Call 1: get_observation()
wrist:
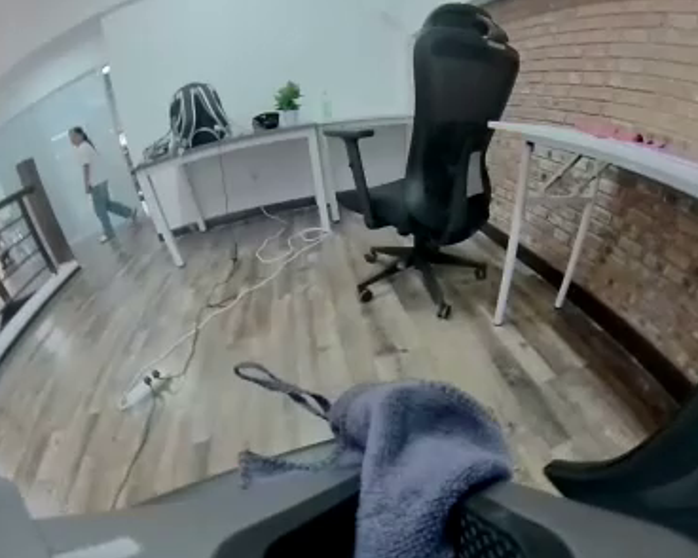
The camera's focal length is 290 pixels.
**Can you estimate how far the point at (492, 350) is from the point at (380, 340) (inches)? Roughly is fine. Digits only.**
17

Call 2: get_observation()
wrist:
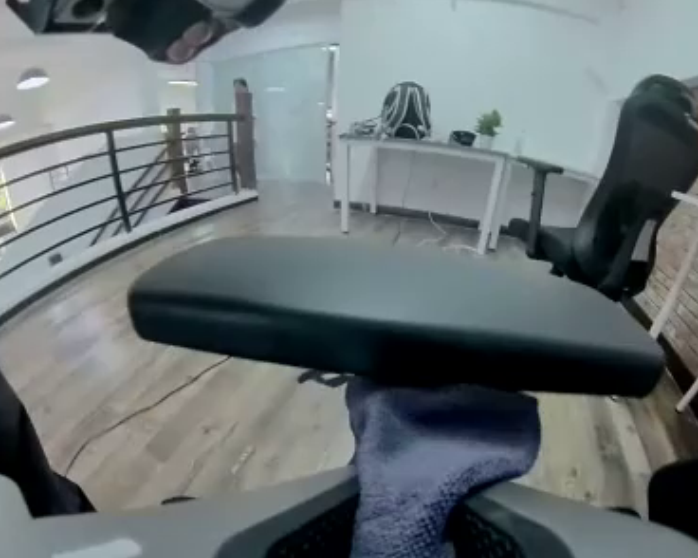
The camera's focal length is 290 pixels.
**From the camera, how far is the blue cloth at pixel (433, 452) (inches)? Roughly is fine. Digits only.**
3

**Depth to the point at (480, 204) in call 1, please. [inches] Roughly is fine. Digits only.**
39

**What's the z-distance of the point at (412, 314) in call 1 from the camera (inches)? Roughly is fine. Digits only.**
47

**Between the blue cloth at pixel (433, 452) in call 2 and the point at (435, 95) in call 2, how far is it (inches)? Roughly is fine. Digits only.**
111

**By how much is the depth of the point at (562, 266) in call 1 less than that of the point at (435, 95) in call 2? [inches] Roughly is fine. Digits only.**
44

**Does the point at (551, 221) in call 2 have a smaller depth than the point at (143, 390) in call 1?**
No.

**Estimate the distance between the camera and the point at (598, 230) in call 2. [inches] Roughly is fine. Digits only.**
29

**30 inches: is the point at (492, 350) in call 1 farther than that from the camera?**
Yes.

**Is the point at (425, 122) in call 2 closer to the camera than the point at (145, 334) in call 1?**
No.

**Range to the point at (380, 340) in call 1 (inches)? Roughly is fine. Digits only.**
43

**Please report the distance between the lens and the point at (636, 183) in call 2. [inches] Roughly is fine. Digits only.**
24

